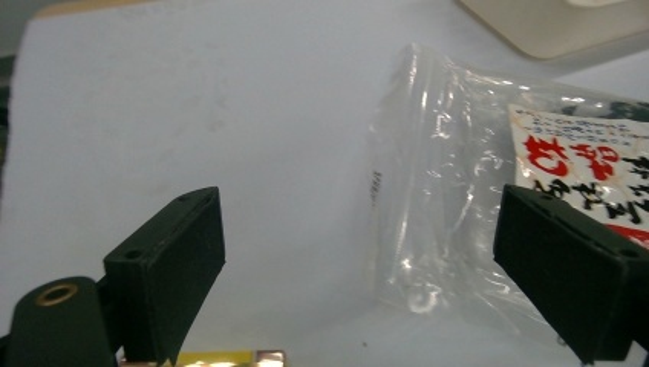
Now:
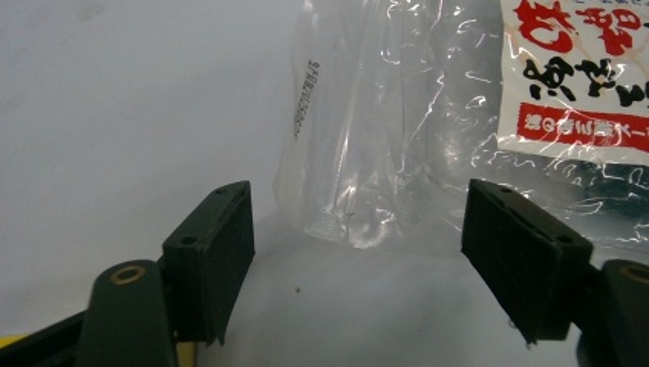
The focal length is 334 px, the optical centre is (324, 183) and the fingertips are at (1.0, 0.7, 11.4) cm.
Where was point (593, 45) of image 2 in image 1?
[583, 171]
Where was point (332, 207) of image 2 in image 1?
[394, 280]
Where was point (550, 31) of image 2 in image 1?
[550, 160]
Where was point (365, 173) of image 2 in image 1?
[417, 256]
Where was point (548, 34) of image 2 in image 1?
[550, 162]
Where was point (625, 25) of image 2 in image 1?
[607, 158]
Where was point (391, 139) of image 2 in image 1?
[436, 232]
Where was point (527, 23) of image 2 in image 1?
[533, 153]
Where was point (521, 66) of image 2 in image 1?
[530, 184]
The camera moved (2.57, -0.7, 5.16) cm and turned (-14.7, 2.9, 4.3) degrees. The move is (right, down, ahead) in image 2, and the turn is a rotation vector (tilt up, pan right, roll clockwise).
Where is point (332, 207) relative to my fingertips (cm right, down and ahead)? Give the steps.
Same point in image 1: (394, 280)
Lens distortion: small
With the camera's turn undone = (394, 280) rotated by (14.7, -2.9, -4.3) degrees = (378, 187)
Parallax in x = 378 - 332 = 46 px
Pixels from centre = 378 - 324 = 54 px
Depth = (focal length * move right - pixels from centre * move ahead) / parallax = (334 * 2.57 - 54 * 5.16) / 46 = (858.38 - 278.64) / 46 = 579.74 / 46 = 12.6 cm
Right of the camera = (x - centre x) * depth / focal length = (332 - 324) * 12.6 / 334 = 0.3 cm
Down from the camera = (y - centre y) * depth / focal length = (207 - 183) * 12.6 / 334 = 0.9 cm
Offset = (right, down, depth) - fingertips = (0.3, 0.9, 12.6) - (1.0, 0.7, 11.4) = (-0.7, 0.2, 1.2) cm
If I closed now, would that point be between the fingertips? maybe
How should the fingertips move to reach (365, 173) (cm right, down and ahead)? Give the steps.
Same point in image 1: (417, 256)
Lens distortion: small
With the camera's turn undone = (417, 256) rotated by (14.7, -2.9, -4.3) degrees = (399, 163)
Parallax in x = 399 - 365 = 34 px
Pixels from centre = 399 - 324 = 75 px
Depth = (focal length * move right - pixels from centre * move ahead) / parallax = (334 * 2.57 - 75 * 5.16) / 34 = (858.38 - 387) / 34 = 471.38 / 34 = 13.9 cm
Right of the camera = (x - centre x) * depth / focal length = (365 - 324) * 13.9 / 334 = 1.7 cm
Down from the camera = (y - centre y) * depth / focal length = (173 - 183) * 13.9 / 334 = -0.4 cm
Offset = (right, down, depth) - fingertips = (1.7, -0.4, 13.9) - (1.0, 0.7, 11.4) = (0.7, -1.1, 2.5) cm
If I closed now, would that point be between the fingertips? no
